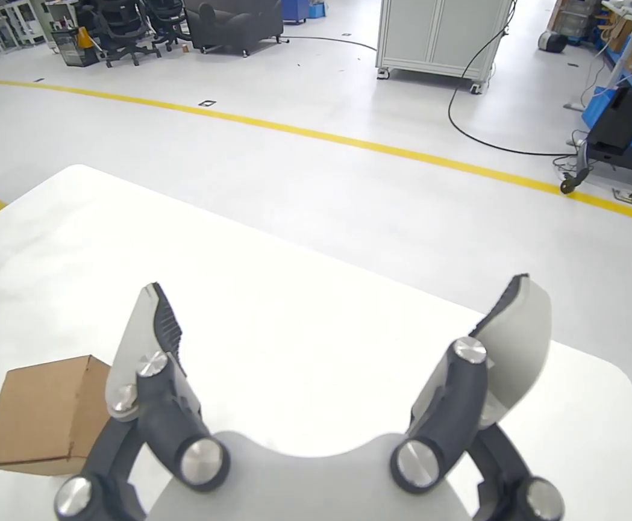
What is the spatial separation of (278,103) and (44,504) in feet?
8.184

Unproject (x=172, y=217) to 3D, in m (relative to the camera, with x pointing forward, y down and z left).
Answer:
(0.484, -0.071, 0.245)

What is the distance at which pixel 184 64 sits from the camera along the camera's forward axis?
2998 mm

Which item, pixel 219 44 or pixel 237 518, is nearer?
pixel 237 518

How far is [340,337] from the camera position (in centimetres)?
33.5

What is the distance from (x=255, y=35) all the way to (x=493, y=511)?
159.98 inches

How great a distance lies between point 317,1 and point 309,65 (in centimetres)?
226.6

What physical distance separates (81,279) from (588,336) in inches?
55.18

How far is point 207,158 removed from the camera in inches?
69.00

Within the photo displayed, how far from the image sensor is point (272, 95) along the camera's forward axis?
2.355m

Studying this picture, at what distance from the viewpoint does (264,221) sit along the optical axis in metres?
1.364

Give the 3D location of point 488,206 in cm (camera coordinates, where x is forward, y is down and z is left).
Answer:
(138.1, -26.7, -84.6)

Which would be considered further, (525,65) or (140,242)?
(525,65)

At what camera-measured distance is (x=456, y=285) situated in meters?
1.081

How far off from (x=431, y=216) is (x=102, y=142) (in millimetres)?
2206

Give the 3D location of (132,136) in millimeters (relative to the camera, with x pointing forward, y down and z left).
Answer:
(1990, -864, 1288)

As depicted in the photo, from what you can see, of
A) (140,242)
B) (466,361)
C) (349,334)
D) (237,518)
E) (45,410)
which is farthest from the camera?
(140,242)

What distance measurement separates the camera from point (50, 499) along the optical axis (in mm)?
244

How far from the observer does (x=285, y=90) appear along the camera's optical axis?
7.967 ft

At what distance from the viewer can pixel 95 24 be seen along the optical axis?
301.5 cm

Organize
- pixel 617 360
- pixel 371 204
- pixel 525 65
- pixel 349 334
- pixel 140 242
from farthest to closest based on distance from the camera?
pixel 525 65
pixel 371 204
pixel 617 360
pixel 140 242
pixel 349 334

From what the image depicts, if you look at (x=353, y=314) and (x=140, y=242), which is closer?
(x=353, y=314)

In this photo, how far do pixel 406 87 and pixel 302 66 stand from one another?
108.3cm
